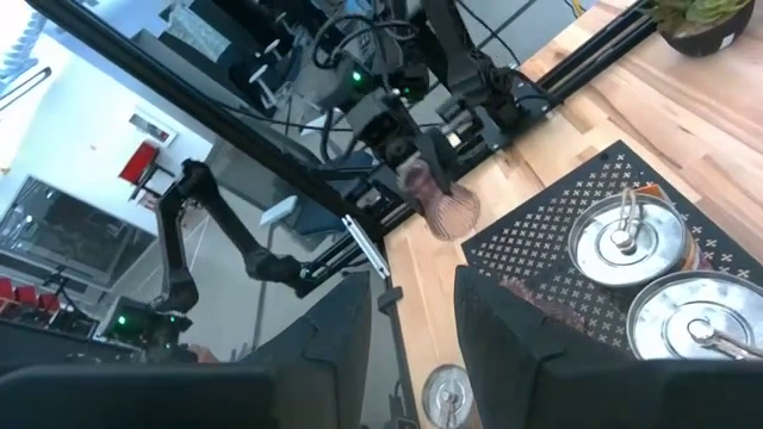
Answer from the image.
Operator: How far is the silver tin @ <621, 261> from where the picture was taken?
Robot: About 27.6 centimeters
Operator: Check whether the silver tin @ <621, 261> lies right of the TCP. True or false?
Robot: True
